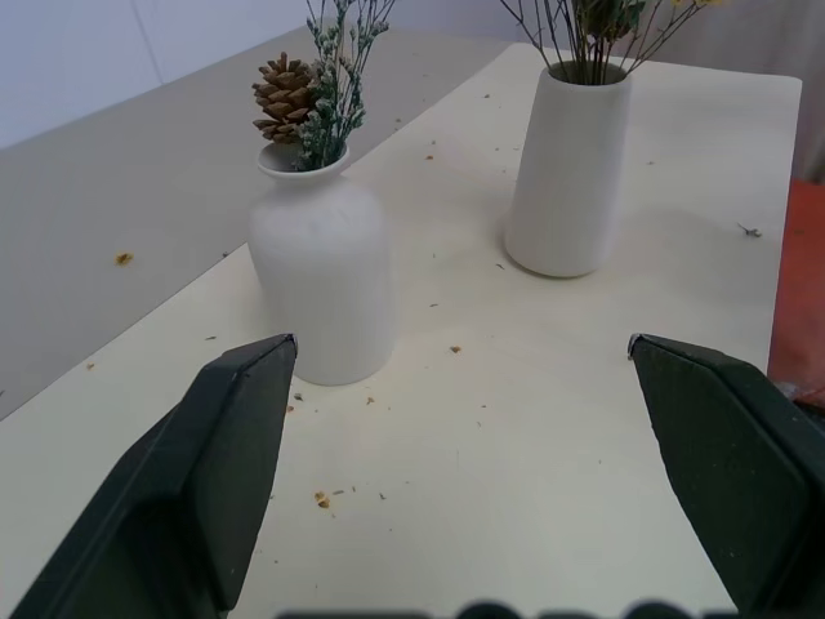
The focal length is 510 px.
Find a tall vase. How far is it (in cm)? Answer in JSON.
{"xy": [319, 237], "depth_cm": 25.2}
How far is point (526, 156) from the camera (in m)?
0.347
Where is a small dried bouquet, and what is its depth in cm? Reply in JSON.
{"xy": [313, 103], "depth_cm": 23.0}
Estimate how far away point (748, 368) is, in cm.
7.6
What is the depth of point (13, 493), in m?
0.272
